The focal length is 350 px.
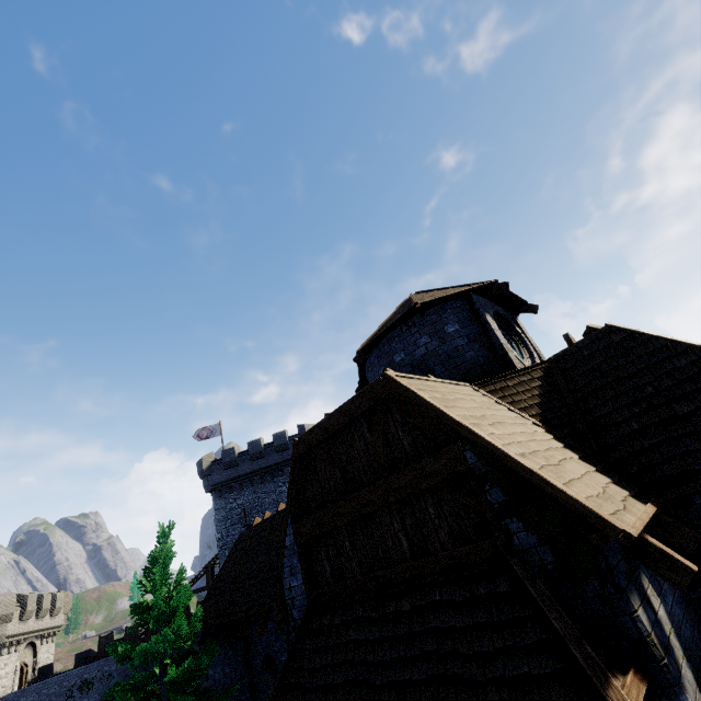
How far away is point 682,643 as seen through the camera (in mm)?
3771

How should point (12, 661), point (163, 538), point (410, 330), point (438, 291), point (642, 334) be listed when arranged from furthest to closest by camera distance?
point (12, 661)
point (163, 538)
point (438, 291)
point (410, 330)
point (642, 334)

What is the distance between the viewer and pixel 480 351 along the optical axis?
9.29 meters

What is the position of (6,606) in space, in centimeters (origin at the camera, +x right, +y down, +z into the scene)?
(-2792, 2073, 2841)

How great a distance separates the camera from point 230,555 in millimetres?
16938

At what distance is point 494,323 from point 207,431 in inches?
1359

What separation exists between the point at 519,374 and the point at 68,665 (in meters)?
102

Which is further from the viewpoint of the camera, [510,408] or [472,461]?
[510,408]

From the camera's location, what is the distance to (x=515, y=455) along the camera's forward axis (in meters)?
4.57

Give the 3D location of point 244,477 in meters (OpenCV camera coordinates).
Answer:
(-9.96, 11.92, 33.03)

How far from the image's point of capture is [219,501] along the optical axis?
107 feet

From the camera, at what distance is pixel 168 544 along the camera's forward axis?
13.8m

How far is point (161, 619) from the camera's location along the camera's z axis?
39.7ft

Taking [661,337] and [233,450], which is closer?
[661,337]

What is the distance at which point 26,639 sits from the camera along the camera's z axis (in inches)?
1224

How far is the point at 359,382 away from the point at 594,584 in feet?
32.2

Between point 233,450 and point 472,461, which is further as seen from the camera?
point 233,450

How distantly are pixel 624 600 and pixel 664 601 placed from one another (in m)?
1.94

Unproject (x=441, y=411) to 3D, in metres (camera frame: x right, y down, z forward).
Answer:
(1.38, 0.92, 5.29)

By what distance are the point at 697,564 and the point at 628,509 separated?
2.27m

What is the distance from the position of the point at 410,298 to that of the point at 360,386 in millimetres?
3693

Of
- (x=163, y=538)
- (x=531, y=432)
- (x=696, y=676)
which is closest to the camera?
(x=696, y=676)

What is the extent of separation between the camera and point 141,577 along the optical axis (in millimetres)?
12789
